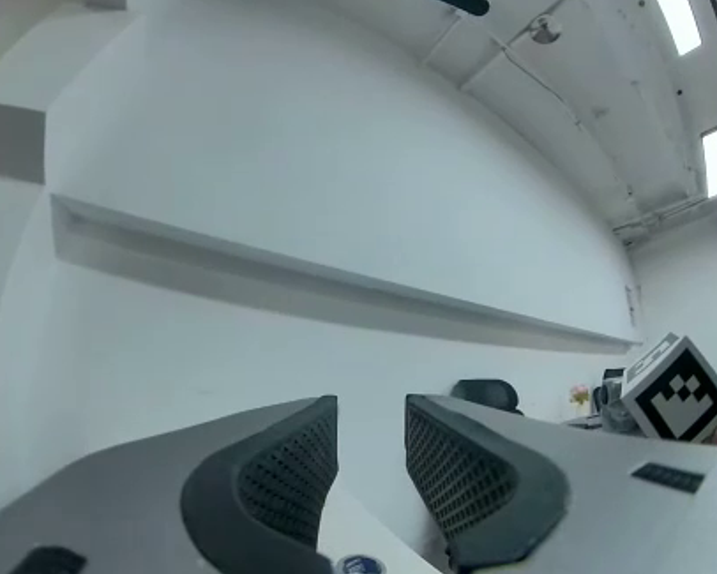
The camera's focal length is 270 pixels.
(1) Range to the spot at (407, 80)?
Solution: Around 1.242 metres.
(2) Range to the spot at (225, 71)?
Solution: Around 0.768 metres.
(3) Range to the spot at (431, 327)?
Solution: Around 1.141 metres.
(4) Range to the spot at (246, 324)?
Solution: Around 0.821 metres.
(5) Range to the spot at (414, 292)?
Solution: Around 1.002 metres.
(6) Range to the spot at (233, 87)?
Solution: Around 0.777 metres.
